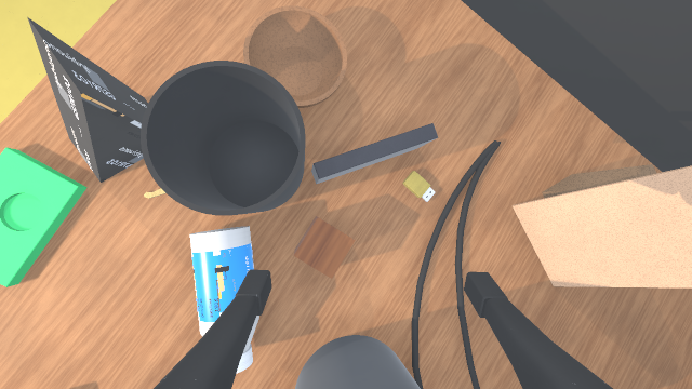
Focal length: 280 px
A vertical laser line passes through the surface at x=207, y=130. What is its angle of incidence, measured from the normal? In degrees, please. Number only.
90
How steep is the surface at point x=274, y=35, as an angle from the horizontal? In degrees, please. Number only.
55
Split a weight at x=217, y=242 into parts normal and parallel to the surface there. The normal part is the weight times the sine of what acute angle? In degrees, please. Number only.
82
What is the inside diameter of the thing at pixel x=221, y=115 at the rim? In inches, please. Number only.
3.5
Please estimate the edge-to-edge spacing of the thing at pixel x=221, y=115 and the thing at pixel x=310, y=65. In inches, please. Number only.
0.4
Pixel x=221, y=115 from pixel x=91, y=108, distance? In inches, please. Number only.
3.4
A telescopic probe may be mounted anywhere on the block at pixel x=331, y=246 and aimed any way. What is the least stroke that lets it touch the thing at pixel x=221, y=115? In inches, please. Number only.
1.2
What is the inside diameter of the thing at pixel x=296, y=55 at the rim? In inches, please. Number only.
3.3
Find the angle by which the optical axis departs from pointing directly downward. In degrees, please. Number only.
9
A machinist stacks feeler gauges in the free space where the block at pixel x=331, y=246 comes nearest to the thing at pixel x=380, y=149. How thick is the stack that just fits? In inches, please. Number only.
1.3
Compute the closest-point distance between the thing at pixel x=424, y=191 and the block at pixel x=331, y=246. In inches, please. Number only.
3.2
